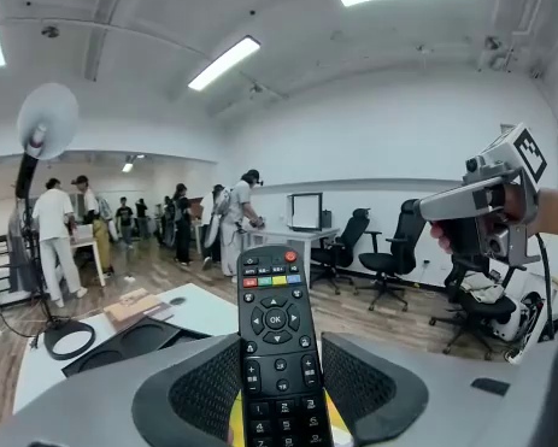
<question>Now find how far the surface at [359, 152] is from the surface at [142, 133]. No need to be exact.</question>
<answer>3.5 meters.</answer>
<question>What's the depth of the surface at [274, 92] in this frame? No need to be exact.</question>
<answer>2.7 meters.</answer>
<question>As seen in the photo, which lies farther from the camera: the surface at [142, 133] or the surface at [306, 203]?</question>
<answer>The surface at [142, 133].</answer>
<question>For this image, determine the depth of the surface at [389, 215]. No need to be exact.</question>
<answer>2.3 meters.</answer>
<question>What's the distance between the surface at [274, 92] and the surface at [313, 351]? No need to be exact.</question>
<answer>3.4 meters.</answer>
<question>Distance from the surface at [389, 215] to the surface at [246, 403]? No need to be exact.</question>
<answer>2.7 meters.</answer>
